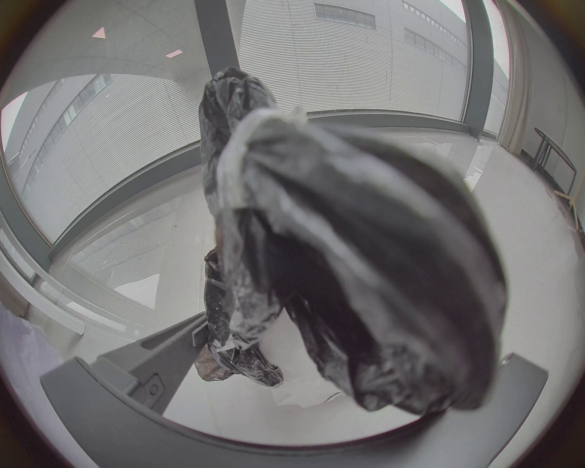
viewer distance to the point at (197, 293): 16.8cm
viewer distance to the point at (193, 260): 20.0cm
the point at (164, 314) camera range: 15.2cm
depth to the point at (188, 245): 21.9cm
direct distance the point at (176, 163)–the point at (185, 236): 34.8cm
